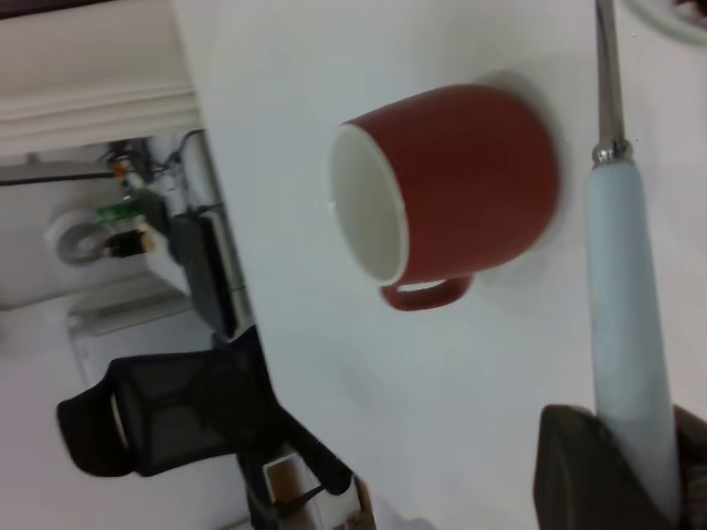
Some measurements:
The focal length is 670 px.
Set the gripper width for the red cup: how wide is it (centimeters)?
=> About 11.0cm across.
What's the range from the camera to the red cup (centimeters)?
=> The camera is 28.8cm from the red cup.
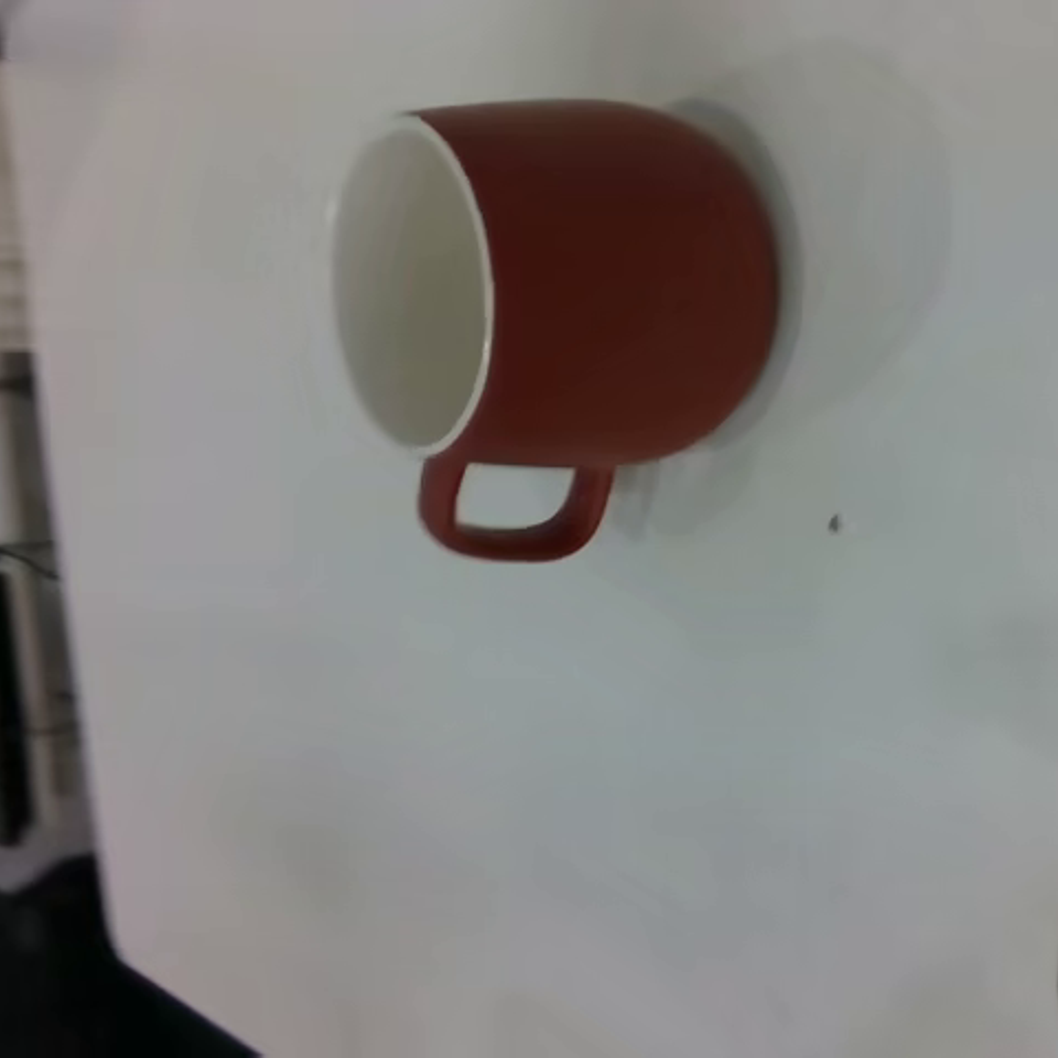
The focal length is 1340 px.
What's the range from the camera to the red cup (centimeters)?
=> The camera is 29.4cm from the red cup.
